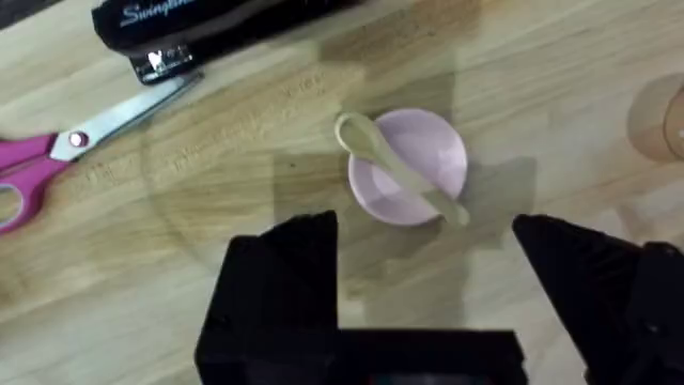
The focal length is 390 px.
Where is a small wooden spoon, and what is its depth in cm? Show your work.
Location: (359, 135)
Edge pixels: (338, 117), (465, 223)
Apparent span = √((465 − 338)² + (223 − 117)²) = 165 px
Actual span ≈ 11.3 cm
Distance = focal length × actual span ÷ apparent span = 390 × 11.3 ÷ 165 = 26.7 cm
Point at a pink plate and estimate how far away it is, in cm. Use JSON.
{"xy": [425, 142], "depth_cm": 26.1}
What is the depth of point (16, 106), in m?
0.258
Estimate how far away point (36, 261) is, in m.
0.283
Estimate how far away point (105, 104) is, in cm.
25.8
